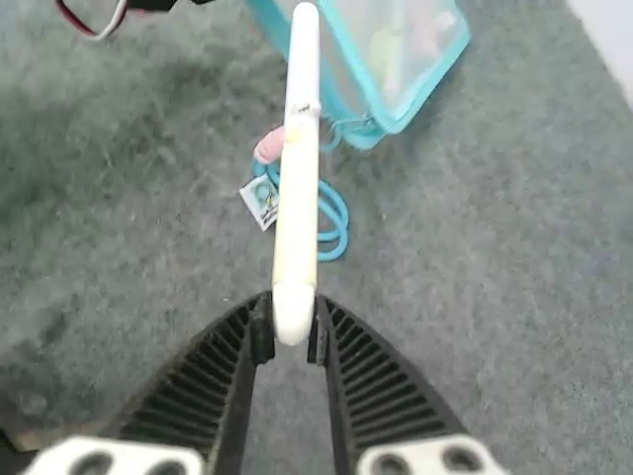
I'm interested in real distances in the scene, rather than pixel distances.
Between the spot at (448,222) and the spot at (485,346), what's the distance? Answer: around 9.4 cm
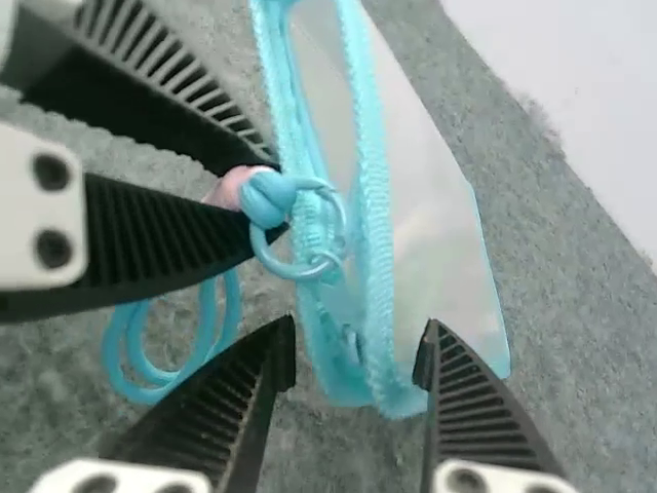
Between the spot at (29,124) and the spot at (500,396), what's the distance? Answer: around 23.9 cm
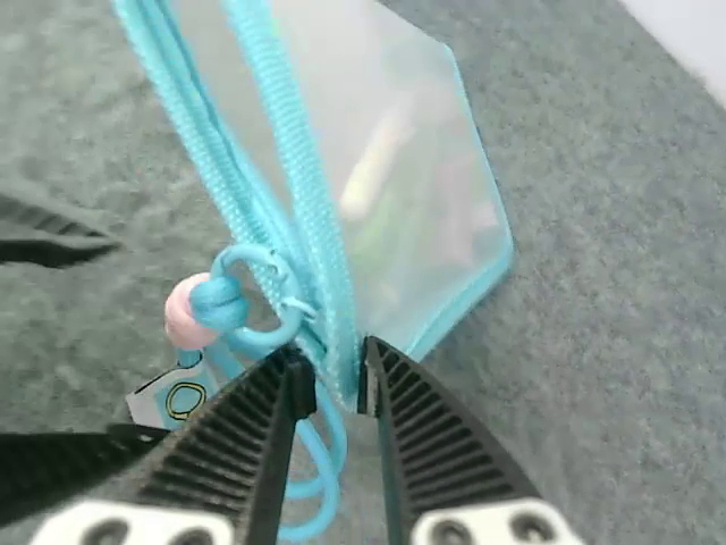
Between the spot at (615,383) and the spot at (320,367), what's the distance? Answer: around 21.6 cm
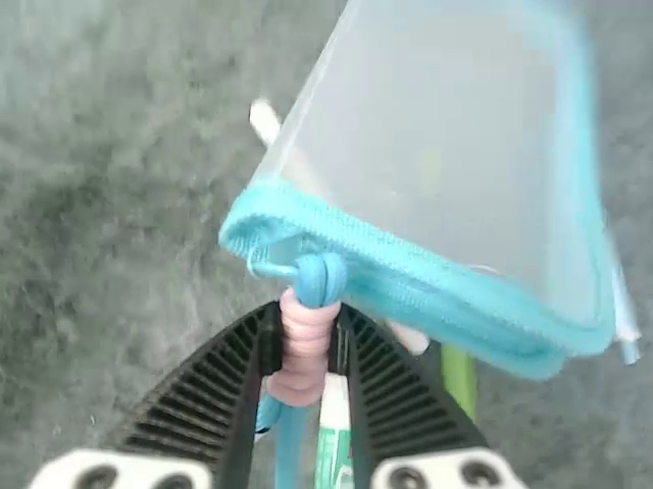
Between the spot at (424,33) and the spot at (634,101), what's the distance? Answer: around 13.0 cm
